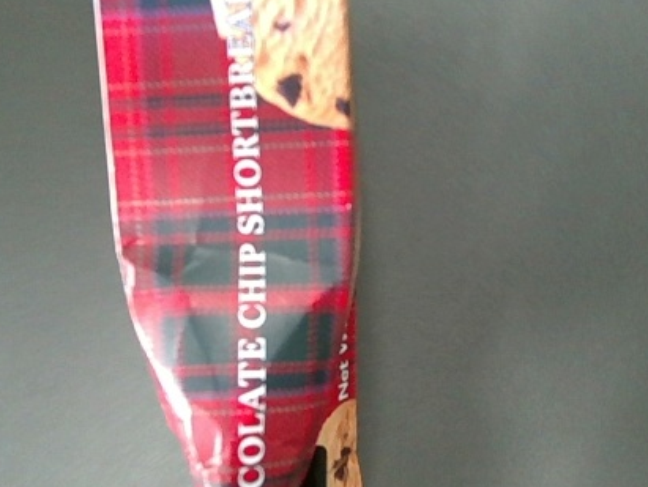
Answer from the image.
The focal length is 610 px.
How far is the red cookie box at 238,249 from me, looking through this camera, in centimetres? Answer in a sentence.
The red cookie box at 238,249 has a depth from the camera of 8.9cm.
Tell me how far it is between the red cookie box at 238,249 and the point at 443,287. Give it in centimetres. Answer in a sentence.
The red cookie box at 238,249 and the point at 443,287 are 12.6cm apart.
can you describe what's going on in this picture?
a red tartan package of chocolate chip shortbread sits against a plain grey surface, with its white lettering running up the side. it looks a bit crumpled toward the bottom, and there are cookie pictures printed on it. a small dark shape pokes in at the bottom edge, probably part of the gripper.
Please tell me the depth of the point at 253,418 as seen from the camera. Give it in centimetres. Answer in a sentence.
The distance from the camera to the point at 253,418 is 9.0cm.
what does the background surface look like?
it's a plain, dull grey surface.
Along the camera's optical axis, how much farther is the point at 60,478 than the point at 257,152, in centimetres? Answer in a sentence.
The range offset of the point at 60,478 beyond the point at 257,152 is 13.2cm.
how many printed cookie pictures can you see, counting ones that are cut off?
two
